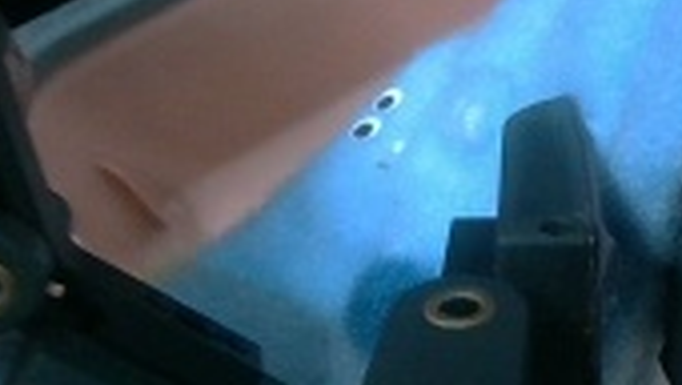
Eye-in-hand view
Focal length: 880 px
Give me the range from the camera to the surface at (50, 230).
approx. 9.7 centimeters

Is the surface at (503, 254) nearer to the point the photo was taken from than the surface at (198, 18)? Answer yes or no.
yes

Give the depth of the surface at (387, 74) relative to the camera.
approx. 37.4 centimeters

